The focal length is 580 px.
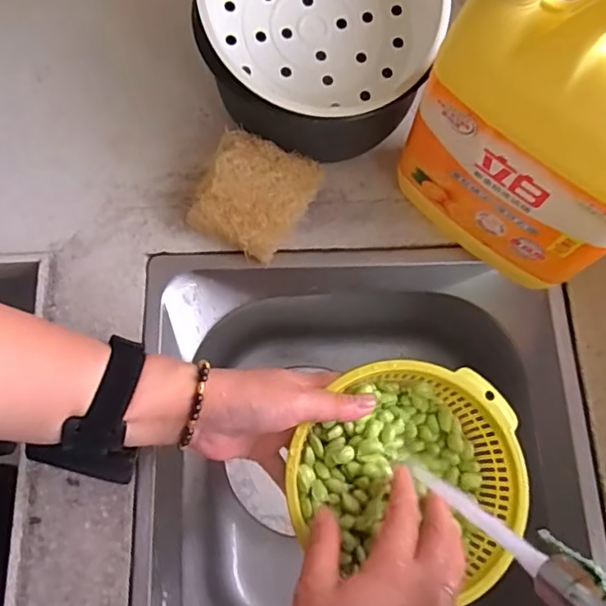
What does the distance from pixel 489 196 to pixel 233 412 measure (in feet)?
0.799

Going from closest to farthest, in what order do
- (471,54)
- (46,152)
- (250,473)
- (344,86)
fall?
(471,54) < (344,86) < (46,152) < (250,473)

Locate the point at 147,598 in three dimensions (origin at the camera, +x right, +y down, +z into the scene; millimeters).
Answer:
(-121, 230, 460)

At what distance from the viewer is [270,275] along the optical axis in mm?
533

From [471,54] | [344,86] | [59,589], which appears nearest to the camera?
[471,54]

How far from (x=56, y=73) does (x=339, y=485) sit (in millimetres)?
505

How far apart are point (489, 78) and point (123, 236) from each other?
338 mm

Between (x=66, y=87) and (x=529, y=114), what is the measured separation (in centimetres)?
46.8

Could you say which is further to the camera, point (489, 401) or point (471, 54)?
point (489, 401)

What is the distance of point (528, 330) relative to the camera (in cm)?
55.1

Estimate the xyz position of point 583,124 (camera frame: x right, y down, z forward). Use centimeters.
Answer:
(16.5, -10.6, 33.9)

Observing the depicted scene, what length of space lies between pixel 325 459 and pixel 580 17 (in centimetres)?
30.9

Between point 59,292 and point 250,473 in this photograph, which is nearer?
point 59,292

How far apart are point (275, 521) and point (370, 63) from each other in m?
0.467

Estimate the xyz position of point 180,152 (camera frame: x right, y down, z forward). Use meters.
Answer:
(-0.115, -0.143, 0.545)

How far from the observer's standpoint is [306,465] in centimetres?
40.0

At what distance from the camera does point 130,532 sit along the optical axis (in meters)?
0.464

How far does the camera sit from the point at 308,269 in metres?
0.532

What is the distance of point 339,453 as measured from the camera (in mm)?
397

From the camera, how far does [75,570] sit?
0.457m

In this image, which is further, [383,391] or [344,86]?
[344,86]

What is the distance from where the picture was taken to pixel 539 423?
53.5 cm

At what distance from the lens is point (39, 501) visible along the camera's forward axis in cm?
46.8
